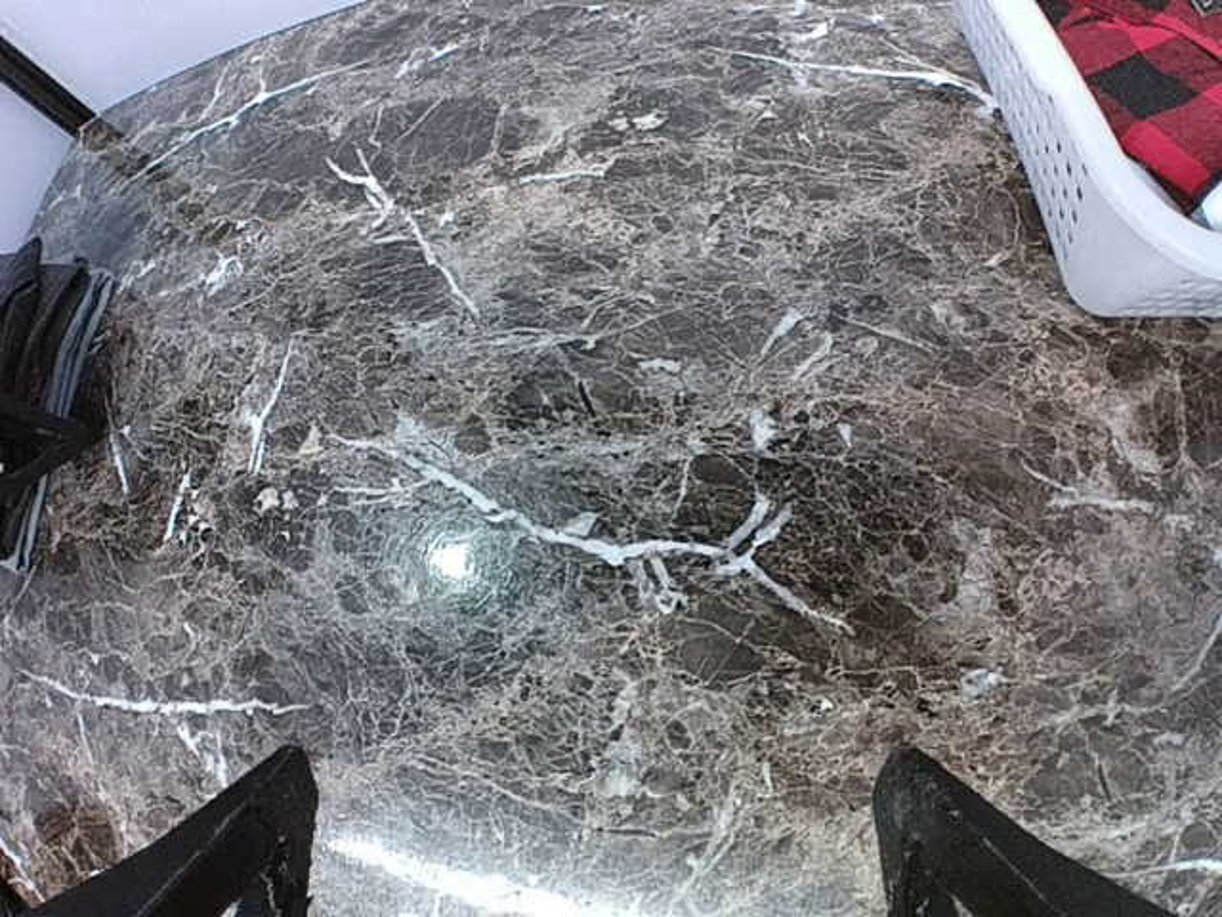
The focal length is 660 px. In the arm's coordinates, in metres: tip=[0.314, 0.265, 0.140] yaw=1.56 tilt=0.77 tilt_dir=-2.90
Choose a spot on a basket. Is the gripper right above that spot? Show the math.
Basket: pixel (1135, 258)
Going straight down, the gripper lands at: (685, 716)
Gap right in the image ≈ 0.157 m
Gap up in the image ≈ 0.124 m
Image right, in the arm's axes = (cos(yaw), sin(yaw)) = (cos(1.56), sin(1.56)) = (0.011, 1.000)
Image up, in the arm's axes = (-sin(yaw), cos(yaw)) = (-1.000, 0.011)
Move = gap right × image right + gap up × image up = 0.157 × (0.011, 1.000) + 0.124 × (-1.000, 0.011) = (-0.122, 0.158) m
Goal = tip + move = (0.314, 0.265) + (-0.122, 0.158) = (0.192, 0.423) m
Length of the move = √((-0.122)² + 0.158²) = 0.200 m
Lined up (within 0.02 m)? 0.200 ≥ 0.02, so no
